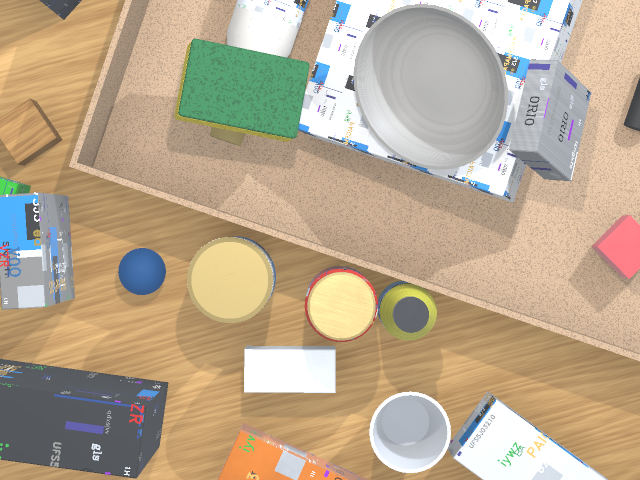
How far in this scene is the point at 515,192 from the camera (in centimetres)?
168.1

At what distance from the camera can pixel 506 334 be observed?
1744mm

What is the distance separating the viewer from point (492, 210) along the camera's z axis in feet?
5.708

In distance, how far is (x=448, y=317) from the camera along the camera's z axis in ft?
5.720

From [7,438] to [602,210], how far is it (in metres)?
0.582

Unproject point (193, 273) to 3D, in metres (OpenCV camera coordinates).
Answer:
(-0.108, 0.029, 1.633)

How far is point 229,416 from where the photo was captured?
1.744 meters

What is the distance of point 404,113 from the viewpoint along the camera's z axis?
1.657m

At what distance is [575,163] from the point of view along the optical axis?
1739mm

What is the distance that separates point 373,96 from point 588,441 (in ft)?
1.242

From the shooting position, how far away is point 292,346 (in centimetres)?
173.6

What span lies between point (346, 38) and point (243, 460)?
382 millimetres

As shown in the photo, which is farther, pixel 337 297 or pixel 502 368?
pixel 502 368

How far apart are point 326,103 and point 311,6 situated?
0.111 meters

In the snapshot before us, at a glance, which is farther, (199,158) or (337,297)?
(199,158)

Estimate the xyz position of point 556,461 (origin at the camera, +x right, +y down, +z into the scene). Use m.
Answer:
(0.206, 0.193, 1.659)
